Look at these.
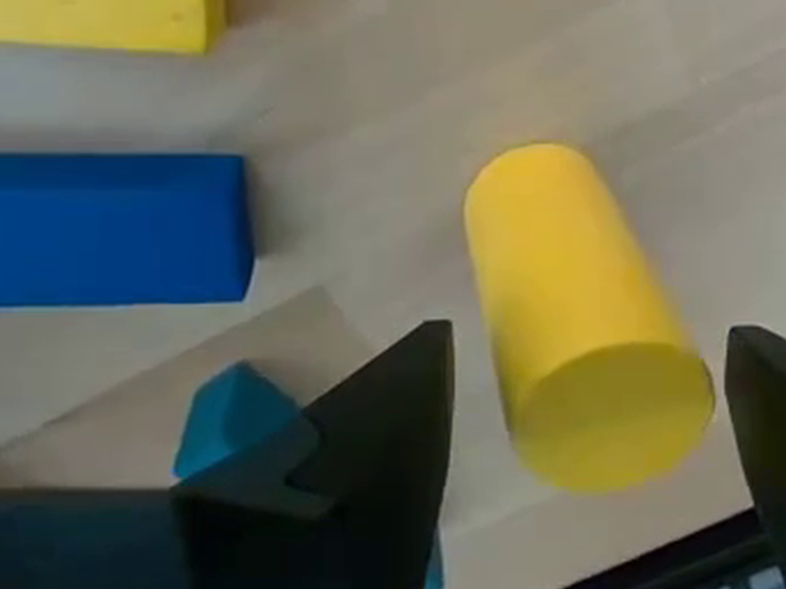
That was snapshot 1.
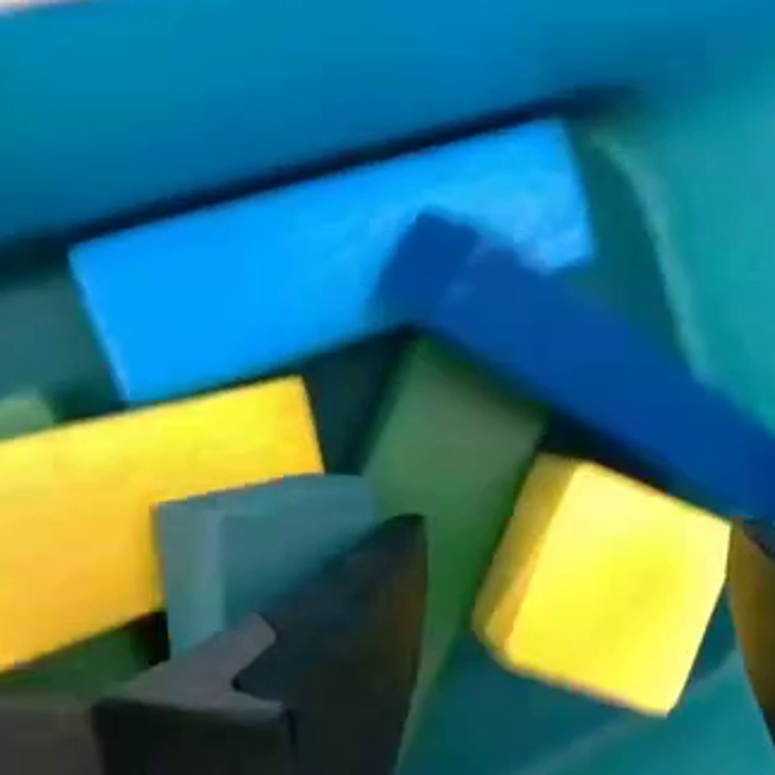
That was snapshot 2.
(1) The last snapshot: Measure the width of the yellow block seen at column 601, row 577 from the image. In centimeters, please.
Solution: 3.5
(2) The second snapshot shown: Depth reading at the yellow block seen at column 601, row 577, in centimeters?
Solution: 11.7
